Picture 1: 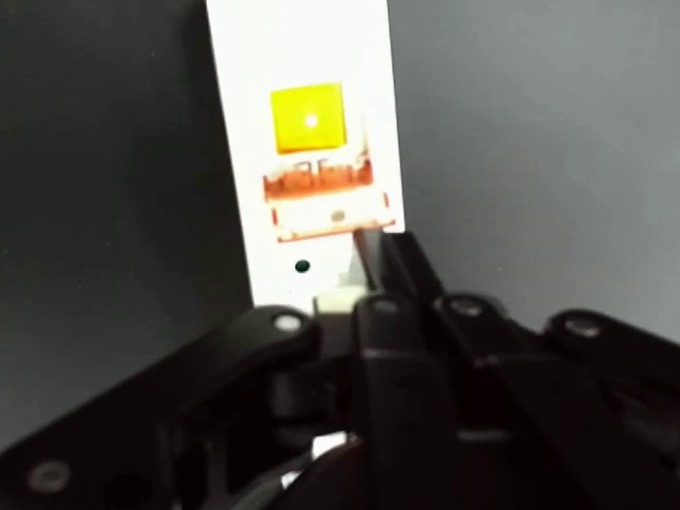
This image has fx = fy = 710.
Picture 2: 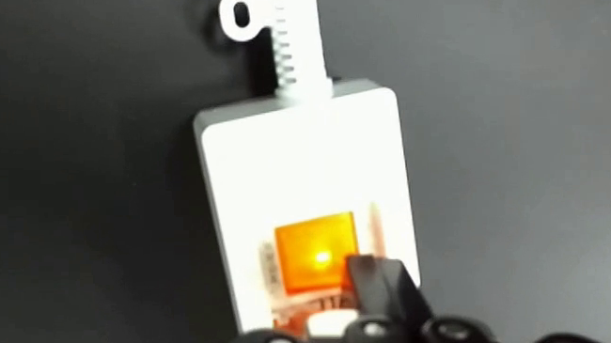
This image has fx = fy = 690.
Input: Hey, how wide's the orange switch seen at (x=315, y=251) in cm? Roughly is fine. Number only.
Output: 2
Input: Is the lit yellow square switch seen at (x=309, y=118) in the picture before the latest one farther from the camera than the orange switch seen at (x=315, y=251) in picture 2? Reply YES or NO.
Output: YES
